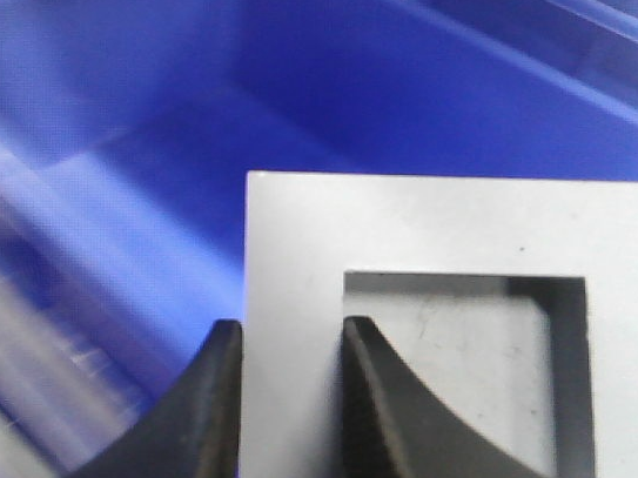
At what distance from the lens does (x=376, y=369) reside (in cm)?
9.8

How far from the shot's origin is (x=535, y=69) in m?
0.441

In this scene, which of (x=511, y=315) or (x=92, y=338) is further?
(x=92, y=338)

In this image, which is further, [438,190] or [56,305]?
[56,305]

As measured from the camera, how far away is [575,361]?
5.17 inches

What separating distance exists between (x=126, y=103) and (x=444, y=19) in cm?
28.8

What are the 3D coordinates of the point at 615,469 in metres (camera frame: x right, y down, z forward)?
(0.058, 0.045, 0.119)

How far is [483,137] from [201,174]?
25.3 centimetres

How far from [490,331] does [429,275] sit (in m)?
0.019

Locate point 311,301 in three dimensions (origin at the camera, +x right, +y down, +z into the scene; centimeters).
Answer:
(-0.2, 1.3, 12.4)

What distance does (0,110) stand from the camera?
422 mm

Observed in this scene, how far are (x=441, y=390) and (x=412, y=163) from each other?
1.402 feet

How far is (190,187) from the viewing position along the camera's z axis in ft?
1.716

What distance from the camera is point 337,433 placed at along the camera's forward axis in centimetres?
11.8

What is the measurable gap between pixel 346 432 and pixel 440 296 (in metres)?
0.039

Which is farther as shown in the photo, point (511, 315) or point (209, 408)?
point (511, 315)

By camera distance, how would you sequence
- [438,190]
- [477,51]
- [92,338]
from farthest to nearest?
[477,51] → [92,338] → [438,190]

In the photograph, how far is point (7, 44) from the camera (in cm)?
39.6

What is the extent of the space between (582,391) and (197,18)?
1.627 feet

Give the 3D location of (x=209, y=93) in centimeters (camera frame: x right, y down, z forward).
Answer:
(-11.6, -15.5, 60.6)

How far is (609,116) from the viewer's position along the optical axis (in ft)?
1.388

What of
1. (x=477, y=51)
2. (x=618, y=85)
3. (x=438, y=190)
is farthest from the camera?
(x=618, y=85)

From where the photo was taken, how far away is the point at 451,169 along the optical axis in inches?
20.47
